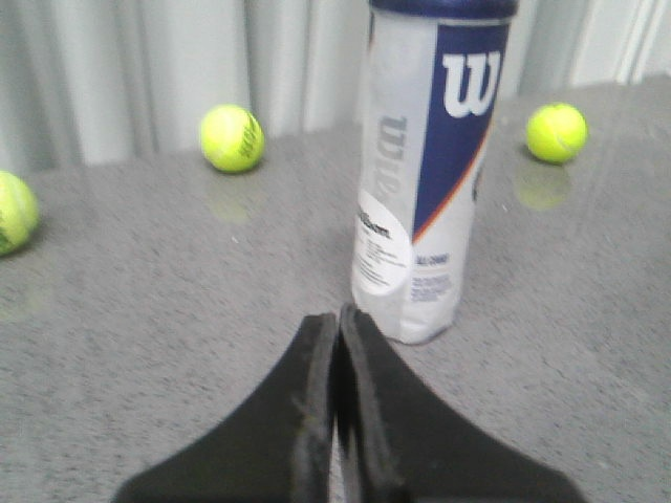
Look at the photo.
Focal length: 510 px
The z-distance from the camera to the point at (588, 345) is 35.7 centimeters.
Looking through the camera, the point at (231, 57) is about 56.6 centimeters away.
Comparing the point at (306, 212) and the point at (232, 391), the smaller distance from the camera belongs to the point at (232, 391).
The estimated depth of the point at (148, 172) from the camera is 54.4 centimeters.
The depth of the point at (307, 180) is 55.1 centimeters.
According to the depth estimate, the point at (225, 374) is 31.9 centimeters from the camera.
